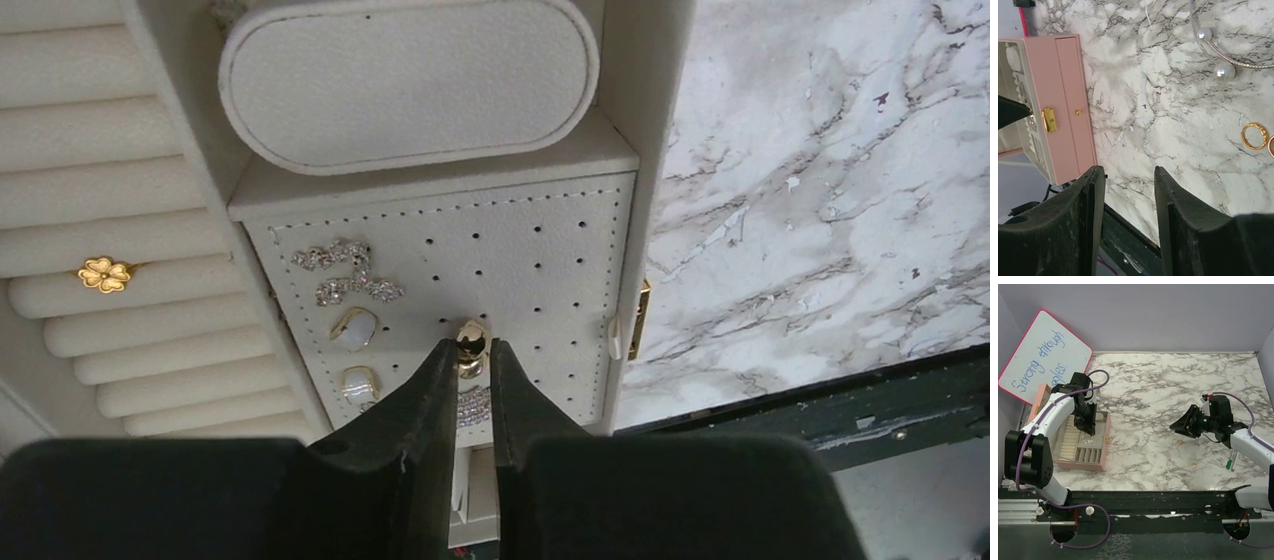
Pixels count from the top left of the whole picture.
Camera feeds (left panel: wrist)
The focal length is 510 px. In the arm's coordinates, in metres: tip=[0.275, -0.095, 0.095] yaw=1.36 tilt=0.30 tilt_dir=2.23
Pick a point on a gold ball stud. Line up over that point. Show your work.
Gold ball stud: pixel (471, 335)
Where the gripper would land: (442, 213)
Gap right in the image ≈ -0.001 m
Gap up in the image ≈ 0.002 m
Image right, in the arm's axes = (cos(yaw), sin(yaw)) = (cos(1.36), sin(1.36)) = (0.209, 0.978)
Image up, in the arm's axes = (-sin(yaw), cos(yaw)) = (-0.978, 0.209)
Move = gap right * image right + gap up * image up = -0.001 * (0.209, 0.978) + 0.002 * (-0.978, 0.209) = (-0.002, -0.001) m
Target = tip + move = (0.275, -0.095) + (-0.002, -0.001) = (0.273, -0.096) m
Length of the move = sqrt((-0.002)^2 + (-0.001)^2) = 0.002 m
Already lined up (within 0.02 m)? 0.002 < 0.02, so yes
